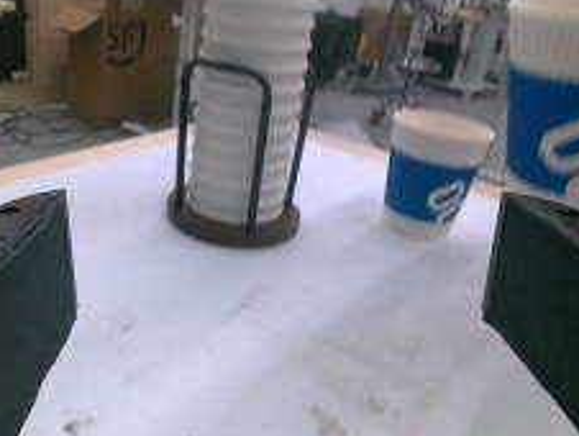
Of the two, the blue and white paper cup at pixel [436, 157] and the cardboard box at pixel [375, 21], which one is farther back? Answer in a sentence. Given the blue and white paper cup at pixel [436, 157] and the cardboard box at pixel [375, 21], the farther one from the lens is the cardboard box.
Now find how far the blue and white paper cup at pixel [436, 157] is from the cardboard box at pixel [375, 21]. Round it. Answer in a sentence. The distance from the cardboard box at pixel [375, 21] to the blue and white paper cup at pixel [436, 157] is 461 cm.
